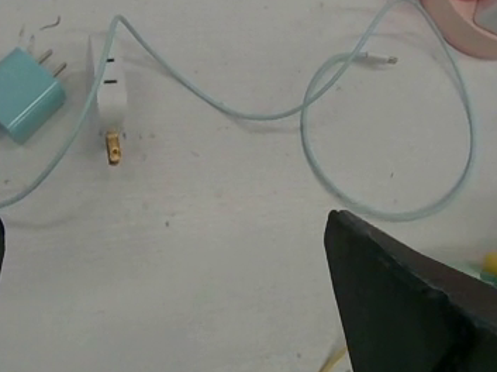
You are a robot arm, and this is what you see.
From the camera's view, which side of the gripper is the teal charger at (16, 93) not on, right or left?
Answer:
Right
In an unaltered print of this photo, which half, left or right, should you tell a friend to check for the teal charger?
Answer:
Left
